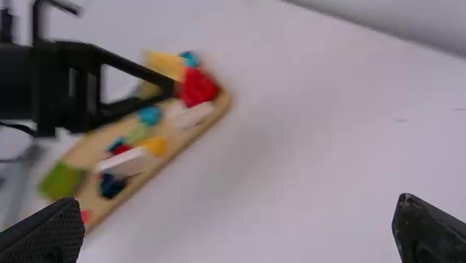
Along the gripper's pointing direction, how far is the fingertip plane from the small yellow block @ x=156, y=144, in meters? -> 0.343
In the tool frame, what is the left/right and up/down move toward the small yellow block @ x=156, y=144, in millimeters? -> left by 121 and down by 212
